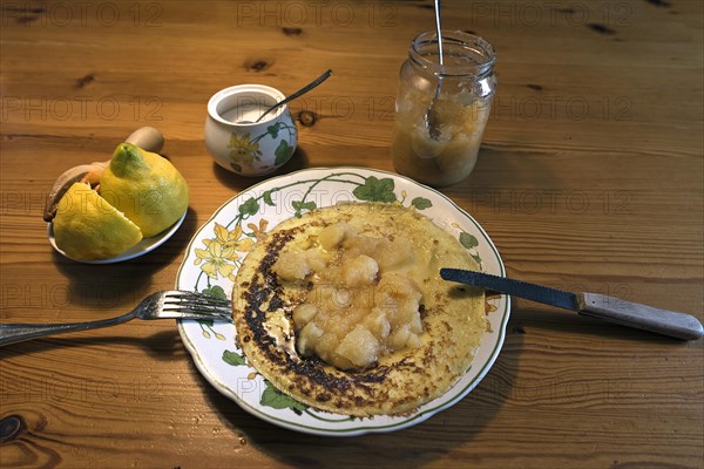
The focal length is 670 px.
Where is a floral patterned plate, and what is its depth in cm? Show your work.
Pixel: (254, 226)
Edges: (178, 325), (500, 259)
Apparent size = sqrt((500 - 178)^2 + (325 - 259)^2) = 329 px
Real size: about 26.8 cm
Depth = focal length * real size / apparent size = 670 * 26.8 / 329 = 54.6 cm
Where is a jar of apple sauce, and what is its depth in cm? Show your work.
Pixel: (451, 107)
Edges: (426, 183), (459, 31)
Apparent size = sqrt((459 - 426)^2 + (183 - 31)^2) = 156 px
Real size: about 14.1 cm
Depth = focal length * real size / apparent size = 670 * 14.1 / 156 = 60.6 cm
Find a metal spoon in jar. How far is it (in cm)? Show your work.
Pixel: (292, 96)
Edges: (238, 123), (331, 73)
Apparent size = sqrt((331 - 238)^2 + (123 - 73)^2) = 106 px
Real size: about 9.7 cm
Depth = focal length * real size / apparent size = 670 * 9.7 / 106 = 61.3 cm
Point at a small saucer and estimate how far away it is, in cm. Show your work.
Pixel: (130, 251)
Edges: (56, 251), (173, 235)
Apparent size = sqrt((173 - 56)^2 + (251 - 235)^2) = 118 px
Real size: about 9.8 cm
Depth = focal length * real size / apparent size = 670 * 9.8 / 118 = 55.6 cm
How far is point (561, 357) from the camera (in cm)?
51.9
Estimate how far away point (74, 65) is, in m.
0.769
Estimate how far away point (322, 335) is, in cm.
49.7
